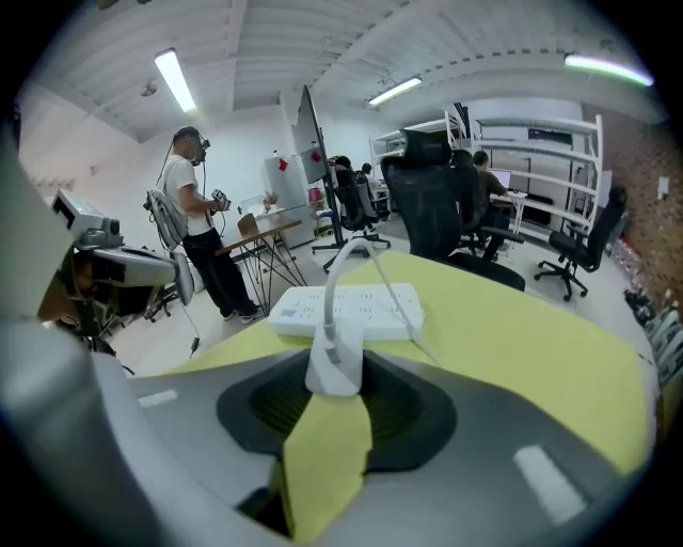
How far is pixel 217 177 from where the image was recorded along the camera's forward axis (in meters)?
2.039

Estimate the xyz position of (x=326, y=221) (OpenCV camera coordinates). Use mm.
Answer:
(-300, -995, 3233)

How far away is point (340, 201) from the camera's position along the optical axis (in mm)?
1849

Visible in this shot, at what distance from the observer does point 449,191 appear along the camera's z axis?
711 mm

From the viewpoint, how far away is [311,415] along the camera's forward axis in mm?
130

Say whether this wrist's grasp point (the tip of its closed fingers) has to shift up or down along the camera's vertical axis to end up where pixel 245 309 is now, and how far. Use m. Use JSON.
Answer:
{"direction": "down", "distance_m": 0.291}

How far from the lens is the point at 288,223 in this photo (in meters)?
1.044

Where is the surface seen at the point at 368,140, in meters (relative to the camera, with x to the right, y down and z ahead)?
(0.655, -3.017, 3.138)

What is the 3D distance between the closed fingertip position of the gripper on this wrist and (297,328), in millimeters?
124

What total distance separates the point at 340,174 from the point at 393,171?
1166mm

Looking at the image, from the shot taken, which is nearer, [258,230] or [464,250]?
[258,230]

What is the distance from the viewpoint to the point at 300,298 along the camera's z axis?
257 mm

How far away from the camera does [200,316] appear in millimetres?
1536

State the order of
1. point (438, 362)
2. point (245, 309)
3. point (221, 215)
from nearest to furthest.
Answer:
point (438, 362), point (245, 309), point (221, 215)

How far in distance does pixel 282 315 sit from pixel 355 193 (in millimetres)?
1693

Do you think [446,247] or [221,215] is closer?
[446,247]

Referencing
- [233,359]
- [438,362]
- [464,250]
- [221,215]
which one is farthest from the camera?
[221,215]

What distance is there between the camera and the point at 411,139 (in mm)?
513

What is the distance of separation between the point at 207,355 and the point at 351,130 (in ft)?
13.602

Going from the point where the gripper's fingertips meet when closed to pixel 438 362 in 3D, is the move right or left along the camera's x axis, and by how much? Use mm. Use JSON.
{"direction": "right", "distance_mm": 119}

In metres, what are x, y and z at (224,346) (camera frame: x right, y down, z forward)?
(-0.194, 0.128, 0.221)

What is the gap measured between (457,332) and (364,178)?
3057 mm

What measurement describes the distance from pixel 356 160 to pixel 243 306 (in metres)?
3.542

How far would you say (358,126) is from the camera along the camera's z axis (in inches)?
113.56

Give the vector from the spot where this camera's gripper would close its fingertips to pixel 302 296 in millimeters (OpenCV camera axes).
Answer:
(-56, -9, 154)

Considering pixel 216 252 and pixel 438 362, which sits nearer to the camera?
pixel 438 362

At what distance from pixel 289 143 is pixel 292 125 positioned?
0.355 metres
